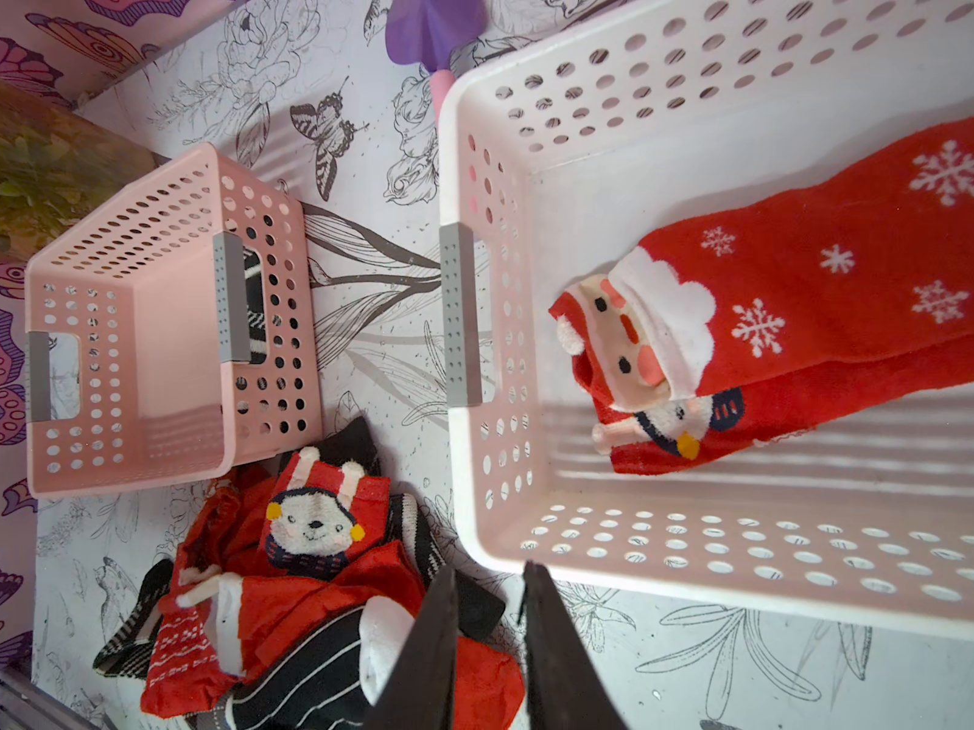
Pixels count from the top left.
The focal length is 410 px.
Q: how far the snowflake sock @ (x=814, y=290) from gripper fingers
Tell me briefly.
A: My estimate: 17.8 cm.
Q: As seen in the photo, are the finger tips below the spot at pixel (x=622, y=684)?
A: No.
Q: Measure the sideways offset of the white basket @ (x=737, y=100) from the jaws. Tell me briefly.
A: My estimate is 12.3 cm right.
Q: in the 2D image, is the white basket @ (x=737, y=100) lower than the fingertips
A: No.
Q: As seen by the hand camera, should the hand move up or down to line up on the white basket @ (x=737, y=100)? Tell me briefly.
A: Head up to aim at the white basket @ (x=737, y=100).
